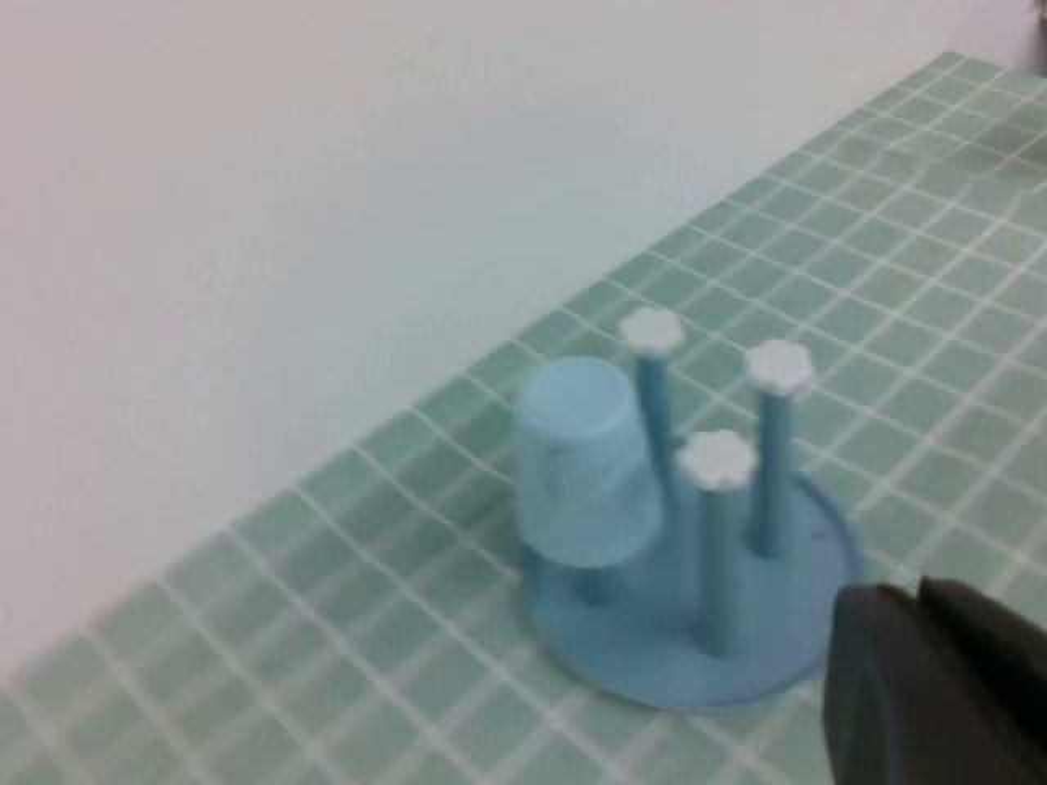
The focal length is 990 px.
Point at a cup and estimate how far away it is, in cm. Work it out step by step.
Position in the image: (581, 466)
Opposite edges: (588, 356), (591, 567)
Span in the image = √((591 - 588)² + (567 - 356)²) = 211 px
Real span ≈ 10.1 cm
Depth = focal length × real span / span in the image = 990 × 10.1 / 211 = 47.4 cm
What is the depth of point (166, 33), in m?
0.44
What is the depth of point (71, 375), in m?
0.49
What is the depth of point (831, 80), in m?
0.84
